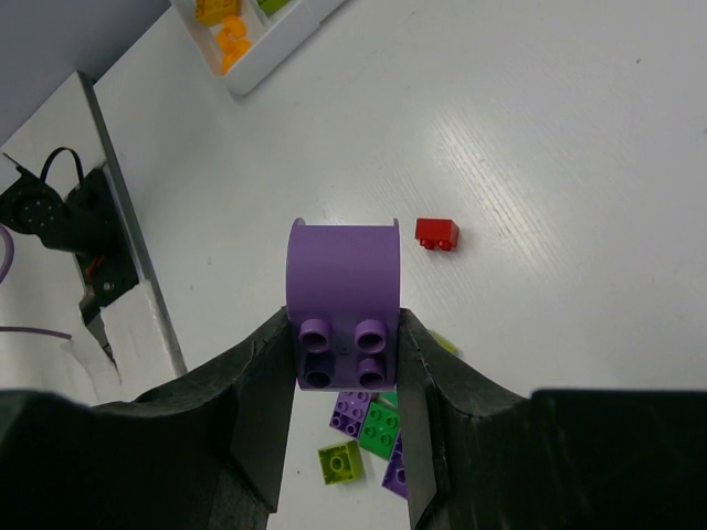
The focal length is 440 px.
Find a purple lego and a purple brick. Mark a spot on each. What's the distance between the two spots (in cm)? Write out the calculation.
Purple lego: pixel (343, 287), depth ~ 12.0 cm
Purple brick: pixel (351, 403), depth ~ 39.8 cm
Gap in the image plane ~ 12.3 cm
Depth gap = 39.8 - 12.0 = 27.8 cm
Distance = sqrt(gap in the image plane**2 + depth gap**2) = sqrt(12.3**2 + 27.8**2) = 30.4 cm
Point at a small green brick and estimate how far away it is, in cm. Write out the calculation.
Pixel: (381, 425)
Edges: (372, 452), (387, 408)
Apparent size = sqrt((387 - 372)**2 + (452 - 408)**2) = 46 px
True size ~ 4.2 cm
Depth = focal length * true size / apparent size = 440 * 4.2 / 46 = 40.2 cm
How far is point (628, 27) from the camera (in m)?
0.372
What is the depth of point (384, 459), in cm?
39.7
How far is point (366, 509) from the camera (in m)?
0.397
